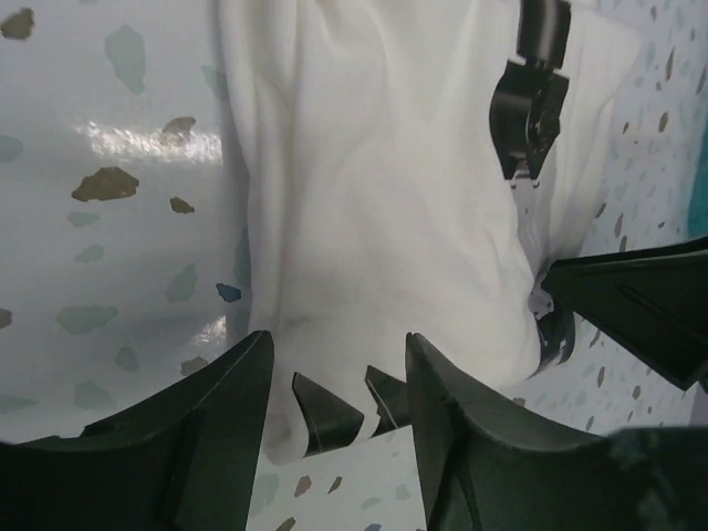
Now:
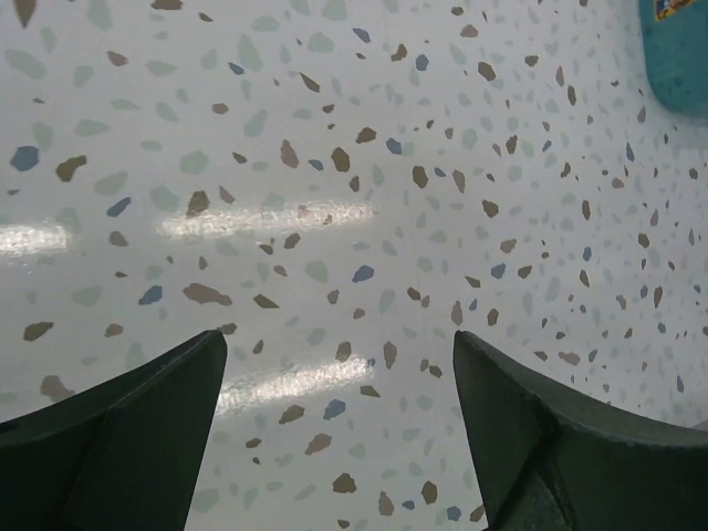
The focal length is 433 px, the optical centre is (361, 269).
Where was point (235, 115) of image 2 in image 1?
hidden
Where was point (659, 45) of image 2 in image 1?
out of view
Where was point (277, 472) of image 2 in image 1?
out of view
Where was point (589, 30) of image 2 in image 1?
[658, 162]
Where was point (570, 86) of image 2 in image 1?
[624, 236]
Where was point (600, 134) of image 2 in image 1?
hidden
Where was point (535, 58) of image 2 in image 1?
[603, 206]
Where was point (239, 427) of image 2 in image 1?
out of view
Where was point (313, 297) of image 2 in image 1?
out of view
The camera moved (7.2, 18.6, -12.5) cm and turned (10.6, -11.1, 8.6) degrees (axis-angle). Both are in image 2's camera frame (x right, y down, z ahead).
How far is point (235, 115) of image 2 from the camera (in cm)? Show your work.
Same point in image 1: hidden, so can't triangulate
Depth ≈ 29.6 cm
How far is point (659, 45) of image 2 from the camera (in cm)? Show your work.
Same point in image 1: out of view, so can't triangulate
Depth ≈ 47.5 cm
